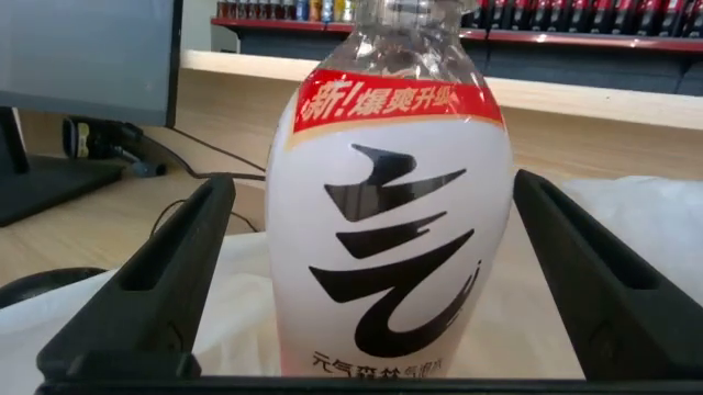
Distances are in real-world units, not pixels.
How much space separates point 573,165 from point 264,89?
1.128 ft

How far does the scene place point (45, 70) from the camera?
351mm

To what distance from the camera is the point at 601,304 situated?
0.079 meters

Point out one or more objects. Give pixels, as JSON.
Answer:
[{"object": "bottle", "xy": [390, 252]}]

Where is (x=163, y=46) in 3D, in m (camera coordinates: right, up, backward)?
(-0.179, 0.146, -0.345)

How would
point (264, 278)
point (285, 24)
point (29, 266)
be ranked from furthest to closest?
point (285, 24), point (29, 266), point (264, 278)

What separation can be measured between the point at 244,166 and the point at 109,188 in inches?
6.62

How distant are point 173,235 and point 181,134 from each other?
48.0 centimetres

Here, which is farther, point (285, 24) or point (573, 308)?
point (285, 24)

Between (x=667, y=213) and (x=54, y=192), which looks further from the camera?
(x=54, y=192)

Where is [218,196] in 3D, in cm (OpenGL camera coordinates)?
(-3.9, 0.0, -10.6)

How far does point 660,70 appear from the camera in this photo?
1496mm

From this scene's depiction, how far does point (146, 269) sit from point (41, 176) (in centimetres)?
48.5

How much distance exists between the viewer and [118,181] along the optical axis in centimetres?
47.7

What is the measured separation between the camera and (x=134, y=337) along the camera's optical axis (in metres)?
0.063

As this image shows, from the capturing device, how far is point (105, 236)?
0.347m

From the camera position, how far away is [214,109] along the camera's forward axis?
48.0 centimetres

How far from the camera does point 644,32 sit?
137.9 cm
